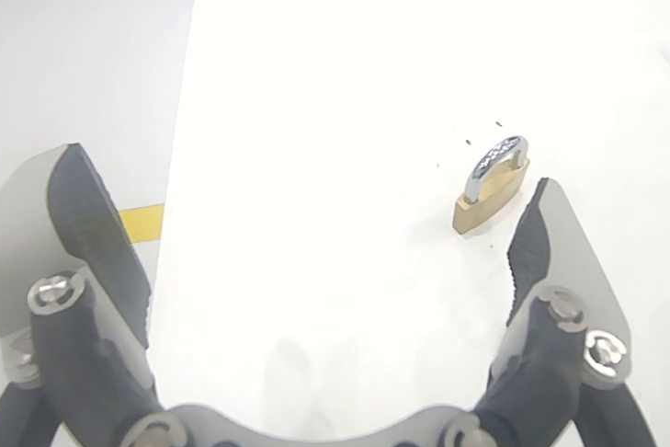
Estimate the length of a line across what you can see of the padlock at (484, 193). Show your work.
Actual size ≈ 5.9 cm
Edge pixels: (456, 231), (526, 139)
Size in pixels = √((526 − 456)² + (231 − 139)²) = 116 px
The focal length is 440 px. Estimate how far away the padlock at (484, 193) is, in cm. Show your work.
Distance from the camera = focal length × actual size / size in pixels = 440 × 5.9 / 116 = 22.4 cm
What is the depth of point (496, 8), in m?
0.324
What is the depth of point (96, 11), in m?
1.753
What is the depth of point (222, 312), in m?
0.249
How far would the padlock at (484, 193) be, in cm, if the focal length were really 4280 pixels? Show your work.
Distance from the camera = focal length × actual size / size in pixels = 4280 × 5.9 / 116 = 217.7 cm
